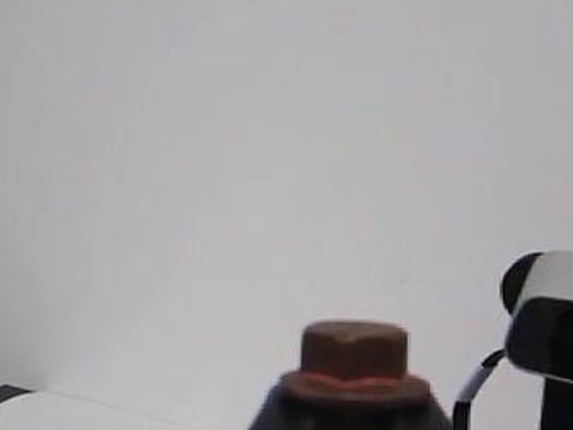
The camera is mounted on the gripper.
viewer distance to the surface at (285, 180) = 74 cm
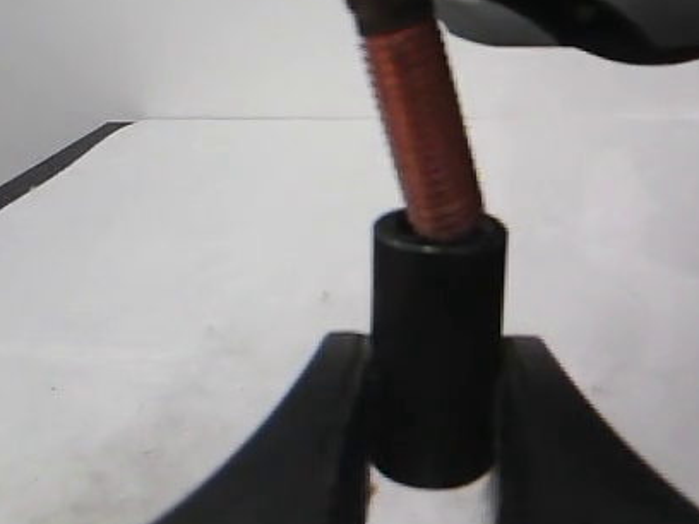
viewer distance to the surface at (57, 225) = 69 cm
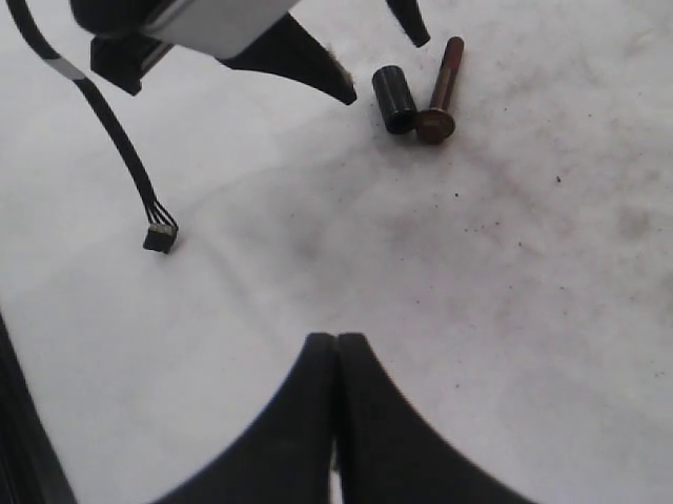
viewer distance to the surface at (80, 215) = 27 cm
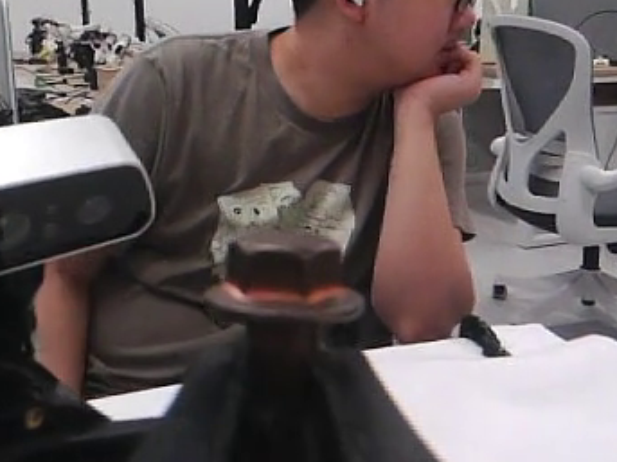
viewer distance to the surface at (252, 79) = 89 cm
